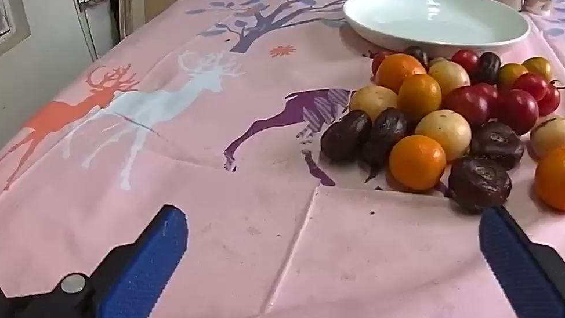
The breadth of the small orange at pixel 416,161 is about 1.5 inches.
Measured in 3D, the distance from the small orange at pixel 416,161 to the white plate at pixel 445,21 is 13.7 inches.
